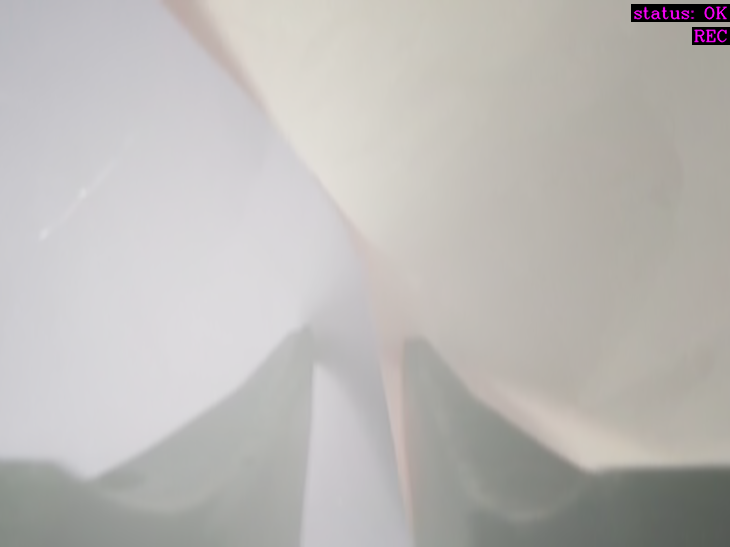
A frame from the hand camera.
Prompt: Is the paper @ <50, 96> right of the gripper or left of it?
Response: left

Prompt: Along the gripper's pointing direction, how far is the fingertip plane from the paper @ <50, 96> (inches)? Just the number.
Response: 1.1

